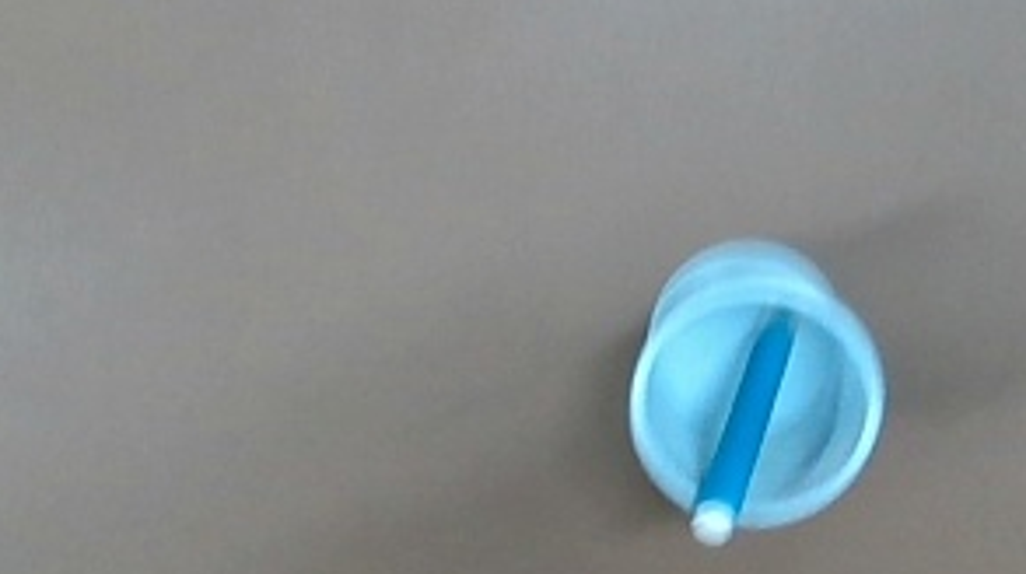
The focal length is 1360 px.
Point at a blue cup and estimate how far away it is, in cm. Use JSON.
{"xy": [751, 337], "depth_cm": 57.1}
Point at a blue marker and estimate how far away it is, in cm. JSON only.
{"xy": [726, 481], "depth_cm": 49.8}
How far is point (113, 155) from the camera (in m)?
0.599
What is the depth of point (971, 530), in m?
0.593
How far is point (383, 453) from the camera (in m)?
0.617
